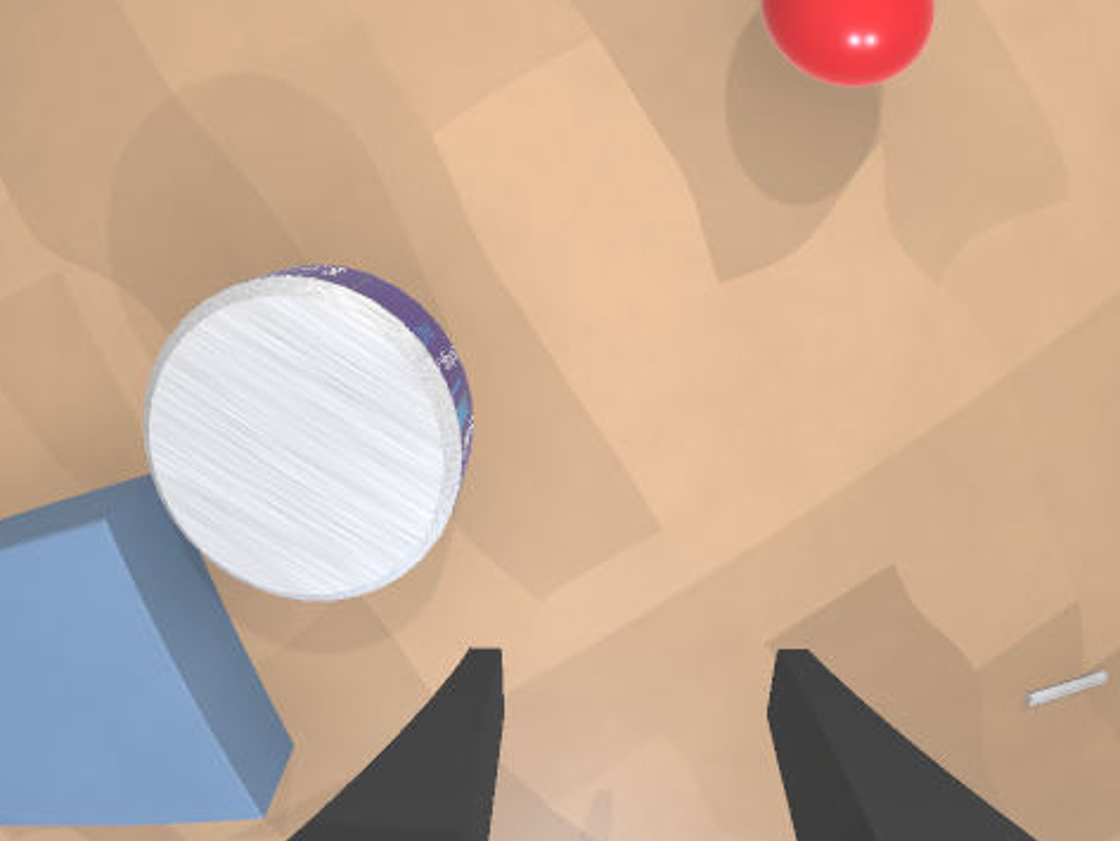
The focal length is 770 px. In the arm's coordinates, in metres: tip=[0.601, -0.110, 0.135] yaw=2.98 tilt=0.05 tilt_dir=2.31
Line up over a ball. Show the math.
Ball: pixel (846, 3)
Going straight down, the gripper lands at: (606, 479)
Error right in the image ≈ 0.048 m
Error up in the image ≈ 0.124 m
Image right, in the arm's axes = (cos(yaw), sin(yaw)) = (cos(2.98), sin(2.98)) = (-0.987, 0.161)
Image up, in the arm's axes = (-sin(yaw), cos(yaw)) = (-0.161, -0.987)
Move = error right × image right + error up × image up = 0.048 × (-0.987, 0.161) + 0.124 × (-0.161, -0.987) = (-0.067, -0.115) m
Target = tip + move = (0.601, -0.110) + (-0.067, -0.115) = (0.534, -0.225) m
Length of the move = √((-0.067)² + (-0.115)²) = 0.133 m
Lined up to begin with (within 0.02 m)? 0.133 ≥ 0.02, so no
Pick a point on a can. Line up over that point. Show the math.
Can: pixel (309, 432)
Going straight down, the gripper lands at: (606, 479)
Error right in the image ≈ -0.072 m
Error up in the image ≈ 0.026 m
Image right, in the arm's axes = (cos(yaw), sin(yaw)) = (cos(2.98), sin(2.98)) = (-0.987, 0.161)
Image up, in the arm's axes = (-sin(yaw), cos(yaw)) = (-0.161, -0.987)
Move = error right × image right + error up × image up = -0.072 × (-0.987, 0.161) + 0.026 × (-0.161, -0.987) = (0.067, -0.037) m
Target = tip + move = (0.601, -0.110) + (0.067, -0.037) = (0.668, -0.147) m
Length of the move = √(0.067² + (-0.037)²) = 0.077 m
Lined up to begin with (within 0.02 m)? 0.077 ≥ 0.02, so no
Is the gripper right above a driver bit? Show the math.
Driver bit: pixel (1066, 688)
Going straight down, the gripper lands at: (606, 479)
Error right in the image ≈ 0.182 m
Error up in the image ≈ -0.086 m
Image right, in the arm's axes = (cos(yaw), sin(yaw)) = (cos(2.98), sin(2.98)) = (-0.987, 0.161)
Image up, in the arm's axes = (-sin(yaw), cos(yaw)) = (-0.161, -0.987)
Move = error right × image right + error up × image up = 0.182 × (-0.987, 0.161) + (-0.086) × (-0.161, -0.987) = (-0.166, 0.114) m
Target = tip + move = (0.601, -0.110) + (-0.166, 0.114) = (0.435, 0.004) m
Length of the move = √((-0.166)² + 0.114²) = 0.201 m
Lined up (within 0.02 m)? 0.201 ≥ 0.02, so no
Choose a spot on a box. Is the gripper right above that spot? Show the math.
Box: pixel (72, 669)
Going straight down, the gripper lands at: (606, 479)
Error right in the image ≈ -0.161 m
Error up in the image ≈ -0.048 m
Image right, in the arm's axes = (cos(yaw), sin(yaw)) = (cos(2.98), sin(2.98)) = (-0.987, 0.161)
Image up, in the arm's axes = (-sin(yaw), cos(yaw)) = (-0.161, -0.987)
Move = error right × image right + error up × image up = -0.161 × (-0.987, 0.161) + (-0.048) × (-0.161, -0.987) = (0.167, 0.021) m
Target = tip + move = (0.601, -0.110) + (0.167, 0.021) = (0.768, -0.089) m
Length of the move = √(0.167² + 0.021²) = 0.168 m
Lined up (within 0.02 m)? 0.168 ≥ 0.02, so no
